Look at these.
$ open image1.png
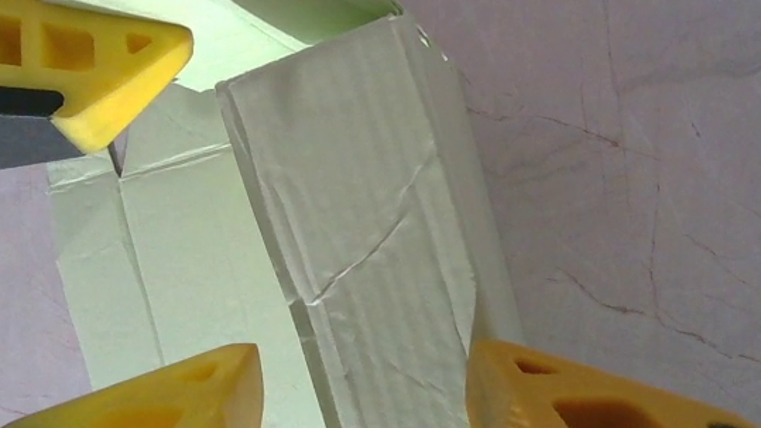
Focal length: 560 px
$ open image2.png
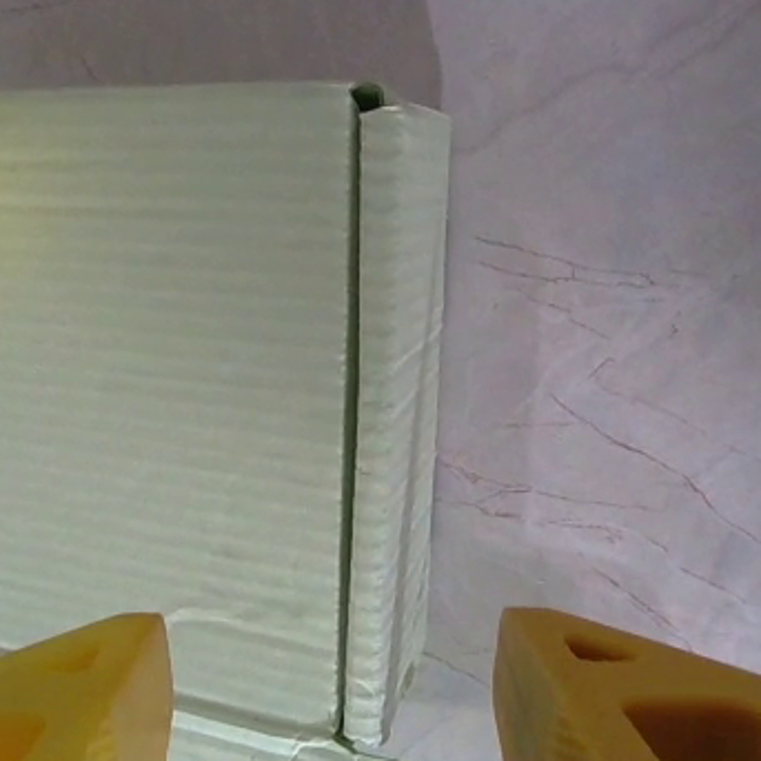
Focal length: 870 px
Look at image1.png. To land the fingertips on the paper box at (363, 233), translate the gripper 0.0 centimetres to the left, 1.6 centimetres up and 1.8 centimetres forward.
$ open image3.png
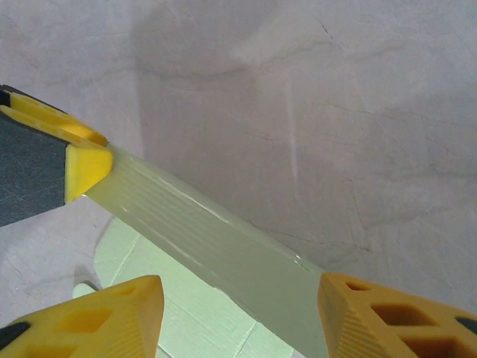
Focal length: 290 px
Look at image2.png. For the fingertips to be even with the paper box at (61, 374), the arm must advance 6.0 centimetres.
